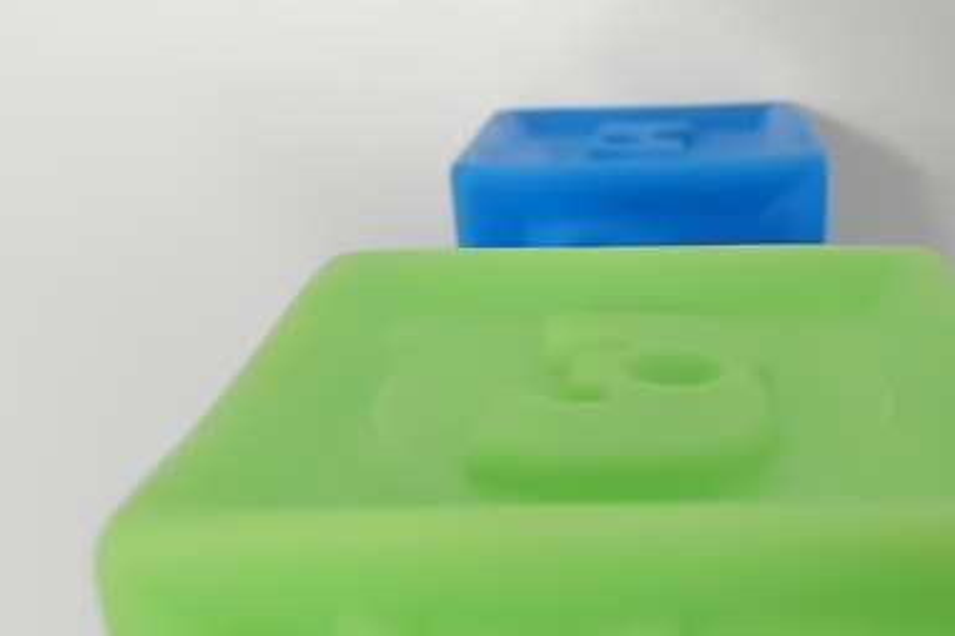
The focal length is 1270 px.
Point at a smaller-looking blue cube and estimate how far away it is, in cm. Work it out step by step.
Pixel: (640, 176)
Endpoints: (451, 180), (827, 172)
Size in the image = sqrt((827 - 451)**2 + (180 - 172)**2) = 376 px
Physical size ~ 5.4 cm
Distance = focal length * physical size / size in the image = 1270 * 5.4 / 376 = 18.2 cm
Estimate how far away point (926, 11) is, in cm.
22.2
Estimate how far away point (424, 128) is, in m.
0.228
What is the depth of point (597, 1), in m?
0.222
